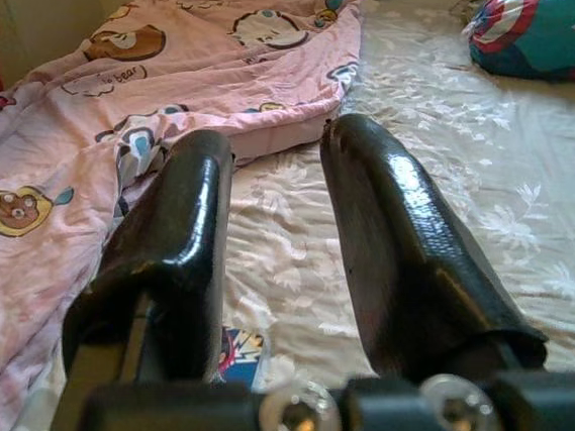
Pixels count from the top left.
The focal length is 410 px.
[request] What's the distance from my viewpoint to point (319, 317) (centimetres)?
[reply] Roughly 47.3 cm.
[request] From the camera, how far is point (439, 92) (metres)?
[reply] Roughly 0.894 m.
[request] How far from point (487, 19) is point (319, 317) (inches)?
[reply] Roughly 33.4 in.
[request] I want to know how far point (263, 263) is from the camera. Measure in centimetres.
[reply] Roughly 51.9 cm.
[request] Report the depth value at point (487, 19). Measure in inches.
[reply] Roughly 36.9 in.
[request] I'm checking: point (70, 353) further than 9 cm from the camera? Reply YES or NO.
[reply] NO.
